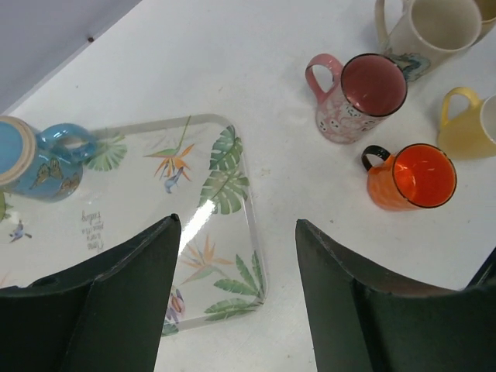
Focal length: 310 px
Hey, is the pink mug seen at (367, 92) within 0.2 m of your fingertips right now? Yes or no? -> no
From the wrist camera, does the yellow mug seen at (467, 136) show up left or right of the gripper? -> right
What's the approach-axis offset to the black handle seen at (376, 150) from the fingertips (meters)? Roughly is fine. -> 0.22 m
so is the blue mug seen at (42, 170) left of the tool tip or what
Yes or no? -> yes
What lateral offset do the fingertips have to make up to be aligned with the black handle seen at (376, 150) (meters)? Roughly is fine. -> 0.18 m right
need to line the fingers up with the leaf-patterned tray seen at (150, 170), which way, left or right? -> left
